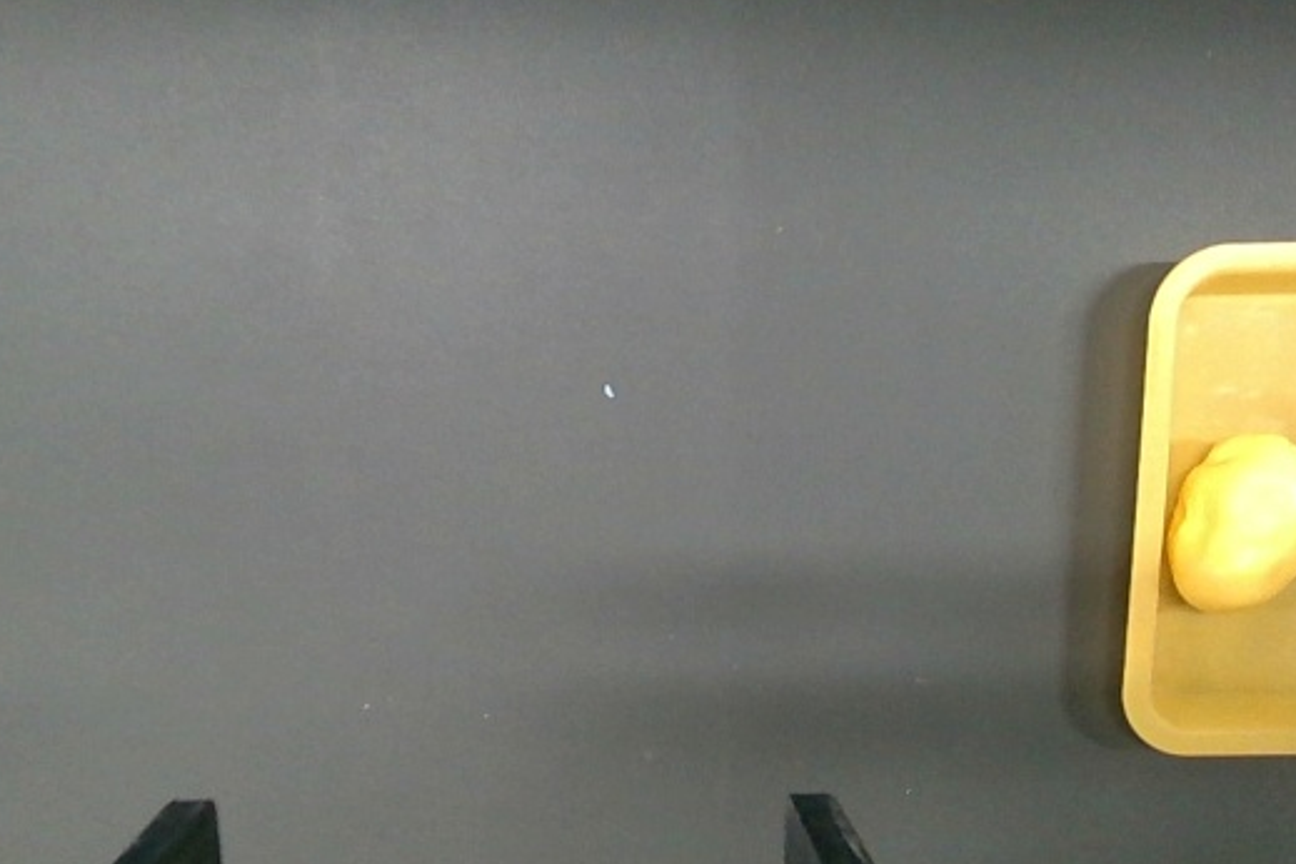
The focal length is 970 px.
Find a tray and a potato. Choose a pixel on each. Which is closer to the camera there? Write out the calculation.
Tray: pixel (1259, 715), depth ≈ 51.9 cm
Potato: pixel (1247, 523), depth ≈ 46.1 cm
Compare the depths: 46.1 < 51.9
Closer to the camera: potato
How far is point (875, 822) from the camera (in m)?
0.548
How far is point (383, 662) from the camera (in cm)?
53.9
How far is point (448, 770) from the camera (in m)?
0.548
